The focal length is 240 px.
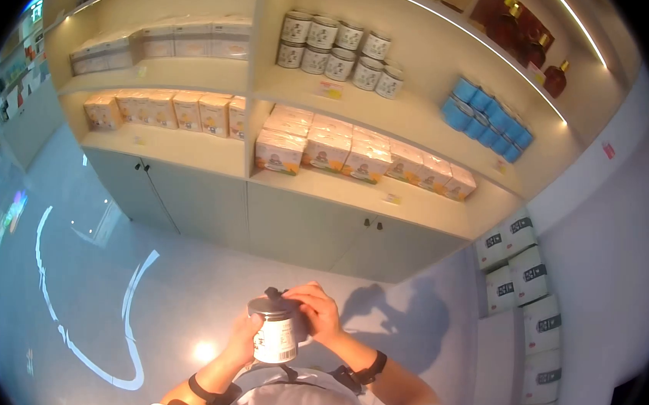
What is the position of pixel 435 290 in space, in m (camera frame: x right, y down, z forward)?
(1.014, 0.778, 1.857)

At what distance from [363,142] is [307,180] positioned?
0.876 feet

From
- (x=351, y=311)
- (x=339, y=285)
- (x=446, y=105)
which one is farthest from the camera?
(x=339, y=285)

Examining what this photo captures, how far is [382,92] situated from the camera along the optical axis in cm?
72.1

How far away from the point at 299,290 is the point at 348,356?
6.29 inches

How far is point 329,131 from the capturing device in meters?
0.89

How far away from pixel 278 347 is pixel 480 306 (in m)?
2.14

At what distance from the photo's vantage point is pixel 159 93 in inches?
28.80

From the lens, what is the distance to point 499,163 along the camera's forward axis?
74.5 centimetres

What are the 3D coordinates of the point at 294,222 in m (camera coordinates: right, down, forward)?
(-0.304, 0.207, 2.380)

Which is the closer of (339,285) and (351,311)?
(351,311)

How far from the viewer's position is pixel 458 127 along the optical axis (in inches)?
29.64

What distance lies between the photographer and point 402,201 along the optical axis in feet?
3.21

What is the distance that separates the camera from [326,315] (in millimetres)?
366

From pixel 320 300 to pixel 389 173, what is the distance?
2.530 ft

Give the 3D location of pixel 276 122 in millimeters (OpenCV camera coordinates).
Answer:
(-180, -303, 844)

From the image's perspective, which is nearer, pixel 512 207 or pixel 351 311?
pixel 512 207

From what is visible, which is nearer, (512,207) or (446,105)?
(446,105)

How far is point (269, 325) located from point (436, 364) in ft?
5.75

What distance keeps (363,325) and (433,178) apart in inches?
41.98

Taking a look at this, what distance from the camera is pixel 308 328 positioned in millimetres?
349

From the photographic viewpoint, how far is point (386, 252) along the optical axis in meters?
2.34

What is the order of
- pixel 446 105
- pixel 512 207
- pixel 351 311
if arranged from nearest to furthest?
pixel 446 105
pixel 512 207
pixel 351 311
